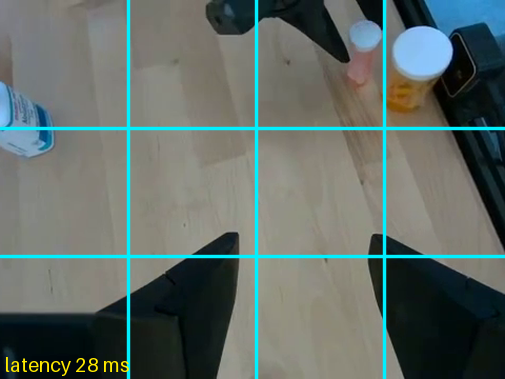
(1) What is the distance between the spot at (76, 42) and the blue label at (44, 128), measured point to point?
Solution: 11.5 cm
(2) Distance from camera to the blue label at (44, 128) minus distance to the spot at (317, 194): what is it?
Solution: 4.9 cm
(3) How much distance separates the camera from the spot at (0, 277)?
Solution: 34.0 cm
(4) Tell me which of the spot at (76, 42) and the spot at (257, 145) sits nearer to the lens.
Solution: The spot at (257, 145)
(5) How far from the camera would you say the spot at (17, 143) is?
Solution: 33.9 cm
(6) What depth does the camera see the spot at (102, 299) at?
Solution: 31.7 cm
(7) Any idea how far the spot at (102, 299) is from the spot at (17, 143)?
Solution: 17.1 cm
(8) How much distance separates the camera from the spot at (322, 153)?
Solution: 31.9 cm
